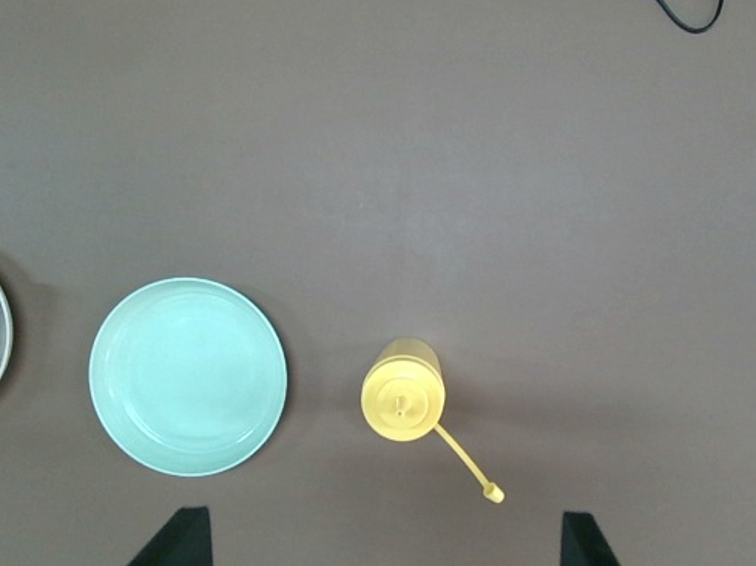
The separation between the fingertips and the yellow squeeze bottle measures 275 millimetres.
